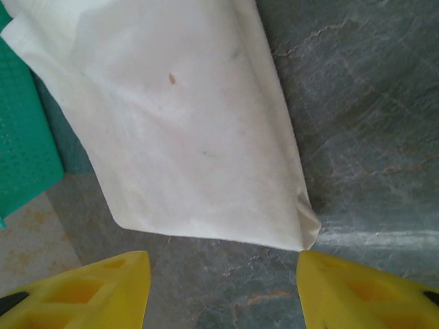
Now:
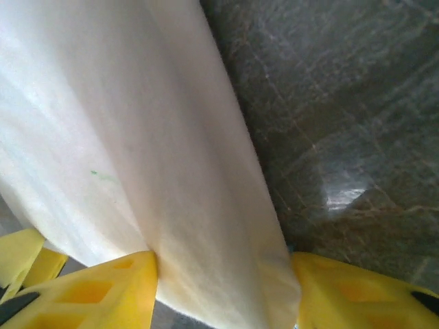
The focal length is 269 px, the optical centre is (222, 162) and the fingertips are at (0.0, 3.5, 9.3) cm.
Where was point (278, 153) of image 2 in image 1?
[308, 146]
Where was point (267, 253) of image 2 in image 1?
[301, 199]
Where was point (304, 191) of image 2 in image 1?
[321, 167]
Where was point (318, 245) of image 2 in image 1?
[328, 200]
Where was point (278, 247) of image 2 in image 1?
[305, 198]
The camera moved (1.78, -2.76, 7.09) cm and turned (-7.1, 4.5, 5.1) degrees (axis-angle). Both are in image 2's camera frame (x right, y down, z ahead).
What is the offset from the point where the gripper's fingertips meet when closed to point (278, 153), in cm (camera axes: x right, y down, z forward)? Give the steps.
In image 1: (308, 146)
Lens distortion: small
With the camera's turn undone = (308, 146) rotated by (7.1, -4.5, -5.1) degrees = (283, 106)
Parallax in y = 106 - 153 = -47 px
Pixels from centre = 106 - 162 = -56 px
Depth = (focal length * move down - pixels from centre * move ahead) / parallax = (269 * (-2.76) - (-56) * 7.09) / (-47) = (-742.44 - (-397.04)) / (-47) = -345.4 / (-47) = 7.3 cm
Right of the camera = (x - centre x) * depth / focal length = (278 - 222) * 7.3 / 269 = 1.5 cm
Down from the camera = (y - centre y) * depth / focal length = (153 - 162) * 7.3 / 269 = -0.2 cm
From the fingertips = (right, down, depth) - fingertips = (1.5, -0.2, 7.3) - (0.0, 3.5, 9.3) = (1.5, -3.7, -2.0) cm
Between the fingers? no
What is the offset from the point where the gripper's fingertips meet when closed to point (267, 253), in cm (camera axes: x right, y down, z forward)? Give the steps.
In image 1: (301, 199)
Lens distortion: small
With the camera's turn undone = (301, 199) rotated by (7.1, -4.5, -5.1) degrees = (279, 159)
Parallax in y = 159 - 253 = -94 px
Pixels from centre = 159 - 162 = -3 px
Depth = (focal length * move down - pixels from centre * move ahead) / parallax = (269 * (-2.76) - (-3) * 7.09) / (-94) = (-742.44 - (-21.27)) / (-94) = -721.17 / (-94) = 7.7 cm
Right of the camera = (x - centre x) * depth / focal length = (267 - 222) * 7.7 / 269 = 1.3 cm
Down from the camera = (y - centre y) * depth / focal length = (253 - 162) * 7.7 / 269 = 2.6 cm
From the fingertips = (right, down, depth) - fingertips = (1.3, 2.6, 7.7) - (0.0, 3.5, 9.3) = (1.3, -0.9, -1.6) cm
Between the fingers? maybe
